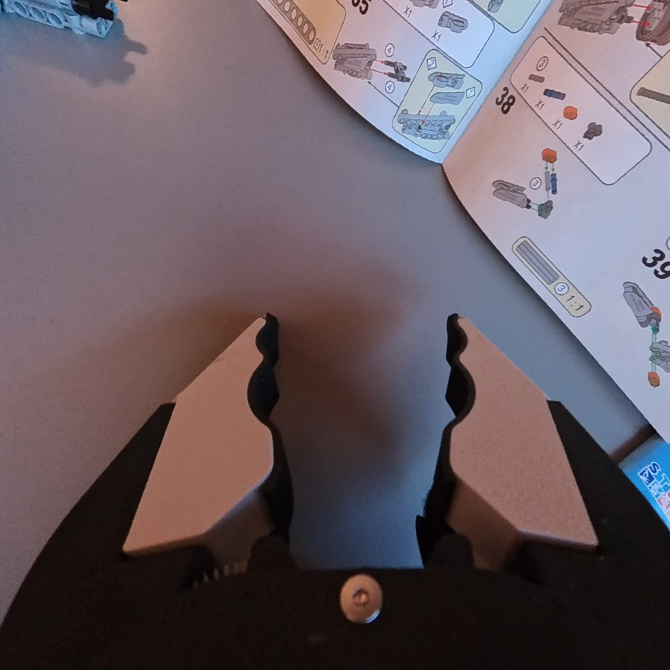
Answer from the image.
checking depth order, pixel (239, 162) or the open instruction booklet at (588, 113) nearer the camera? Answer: the open instruction booklet at (588, 113)
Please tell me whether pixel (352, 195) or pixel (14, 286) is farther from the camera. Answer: pixel (352, 195)
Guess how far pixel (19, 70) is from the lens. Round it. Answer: approx. 0.19 m
